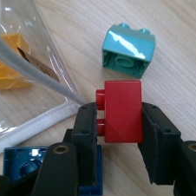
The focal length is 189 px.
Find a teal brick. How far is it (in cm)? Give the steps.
Position in the image: (128, 49)
Endpoints: (104, 41), (152, 56)
Apparent size = sqrt((152 - 104)^2 + (56 - 41)^2) = 50 px
True size ≈ 3.1 cm
Depth = focal length * true size / apparent size = 189 * 3.1 / 50 = 11.7 cm
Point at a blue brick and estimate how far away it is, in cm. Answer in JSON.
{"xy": [23, 163], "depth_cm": 12.1}
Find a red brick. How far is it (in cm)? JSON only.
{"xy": [124, 111], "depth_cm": 9.5}
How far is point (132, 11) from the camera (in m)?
0.16
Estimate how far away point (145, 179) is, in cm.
13.2
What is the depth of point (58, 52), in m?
0.15
